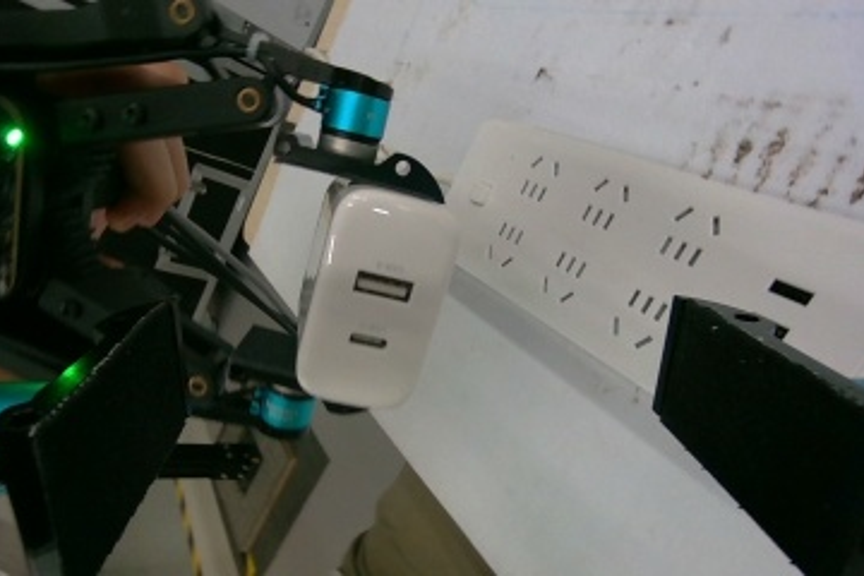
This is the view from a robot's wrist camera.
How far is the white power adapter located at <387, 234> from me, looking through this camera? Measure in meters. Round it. 0.09 m
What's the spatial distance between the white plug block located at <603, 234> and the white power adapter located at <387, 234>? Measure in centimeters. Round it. 18 cm
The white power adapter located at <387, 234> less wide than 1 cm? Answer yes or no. No
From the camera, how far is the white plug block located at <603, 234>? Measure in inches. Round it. 9 in
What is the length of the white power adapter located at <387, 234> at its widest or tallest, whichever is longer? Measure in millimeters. 41 mm
